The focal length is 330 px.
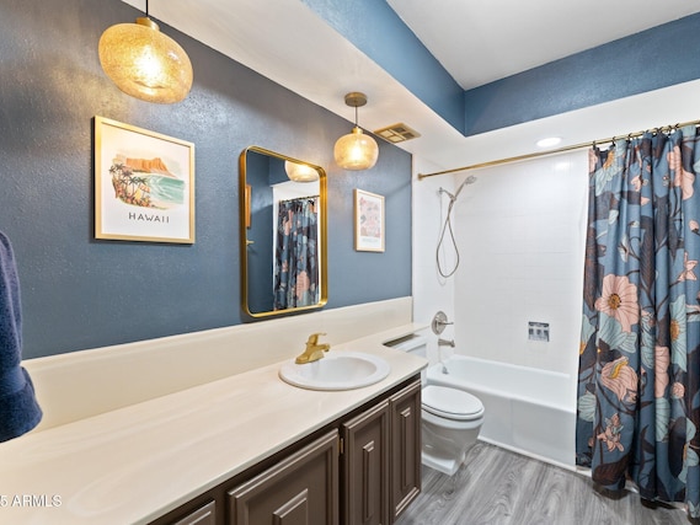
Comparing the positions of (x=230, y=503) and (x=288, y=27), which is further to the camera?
(x=288, y=27)

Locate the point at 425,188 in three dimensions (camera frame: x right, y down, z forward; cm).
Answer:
(65, -64, 280)

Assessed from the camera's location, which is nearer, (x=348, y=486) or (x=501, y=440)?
(x=348, y=486)

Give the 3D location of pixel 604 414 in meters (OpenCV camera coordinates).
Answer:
(1.52, 0.91, 1.88)

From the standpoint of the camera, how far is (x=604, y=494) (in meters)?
1.83

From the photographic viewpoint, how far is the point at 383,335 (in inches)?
84.9

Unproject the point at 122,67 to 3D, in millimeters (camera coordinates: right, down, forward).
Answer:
(-649, -561, 976)

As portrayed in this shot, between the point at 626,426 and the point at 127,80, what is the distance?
9.22ft

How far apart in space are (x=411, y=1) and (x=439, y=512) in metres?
2.64

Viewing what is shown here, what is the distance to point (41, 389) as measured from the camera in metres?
1.00

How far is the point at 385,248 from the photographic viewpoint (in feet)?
7.72

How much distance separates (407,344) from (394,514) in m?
0.97

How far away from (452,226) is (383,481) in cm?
234

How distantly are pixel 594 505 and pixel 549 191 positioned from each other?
2156 millimetres

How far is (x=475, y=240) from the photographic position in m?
3.02

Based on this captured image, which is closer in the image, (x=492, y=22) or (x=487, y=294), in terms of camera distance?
(x=492, y=22)

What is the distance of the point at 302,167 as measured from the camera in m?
1.79

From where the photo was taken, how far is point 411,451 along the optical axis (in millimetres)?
1543

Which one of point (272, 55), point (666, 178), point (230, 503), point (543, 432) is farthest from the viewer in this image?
point (543, 432)

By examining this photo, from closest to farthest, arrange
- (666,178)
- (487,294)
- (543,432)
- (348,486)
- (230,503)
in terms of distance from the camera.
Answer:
(230,503), (348,486), (666,178), (543,432), (487,294)

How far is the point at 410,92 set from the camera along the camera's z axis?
67.5 inches

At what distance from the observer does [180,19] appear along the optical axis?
125 cm

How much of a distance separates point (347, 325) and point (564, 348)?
6.07 feet
